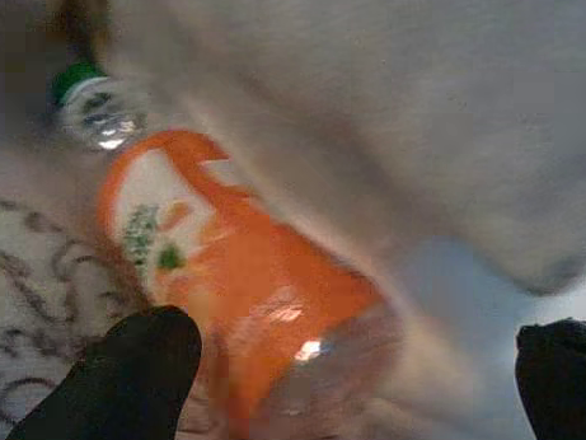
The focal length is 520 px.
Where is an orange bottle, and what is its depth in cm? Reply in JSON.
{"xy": [303, 333], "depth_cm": 12.2}
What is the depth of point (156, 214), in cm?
15.1
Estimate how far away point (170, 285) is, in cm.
14.4
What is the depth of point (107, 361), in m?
0.075
